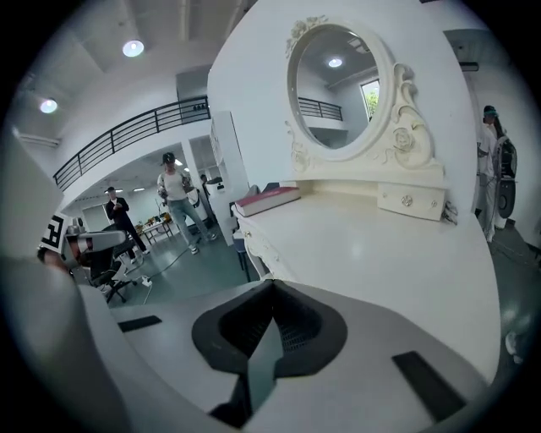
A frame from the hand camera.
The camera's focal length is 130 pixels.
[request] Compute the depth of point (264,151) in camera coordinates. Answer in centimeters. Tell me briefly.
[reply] Roughly 112.3 centimeters.
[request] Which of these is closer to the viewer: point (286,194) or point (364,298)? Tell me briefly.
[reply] Point (364,298) is closer to the camera.
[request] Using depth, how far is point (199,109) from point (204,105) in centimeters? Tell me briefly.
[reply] That's roughly 22.0 centimeters.
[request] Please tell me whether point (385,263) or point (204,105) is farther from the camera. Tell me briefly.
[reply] It would be point (204,105).
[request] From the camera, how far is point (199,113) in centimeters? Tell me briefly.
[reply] The camera is 286.6 centimeters from point (199,113).
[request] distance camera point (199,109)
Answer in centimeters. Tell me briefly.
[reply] Roughly 283.5 centimeters from the viewpoint.
